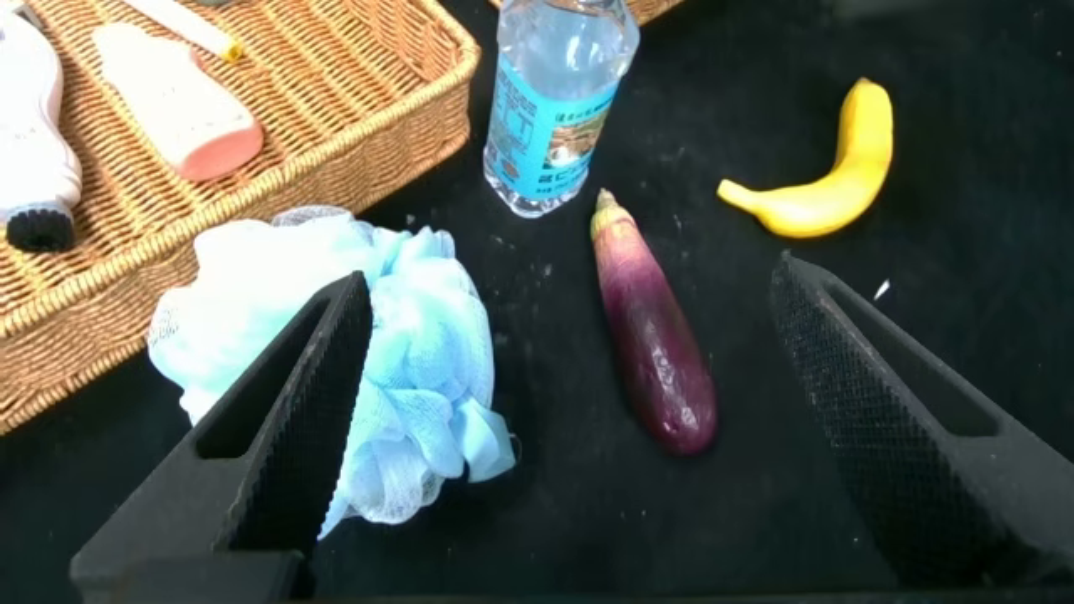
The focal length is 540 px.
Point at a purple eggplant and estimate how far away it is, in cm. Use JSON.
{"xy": [658, 354], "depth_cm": 28.5}
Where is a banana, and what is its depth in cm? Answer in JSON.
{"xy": [808, 210], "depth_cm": 35.7}
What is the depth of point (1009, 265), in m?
0.39
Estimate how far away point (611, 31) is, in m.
0.25
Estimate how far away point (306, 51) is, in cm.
37.1
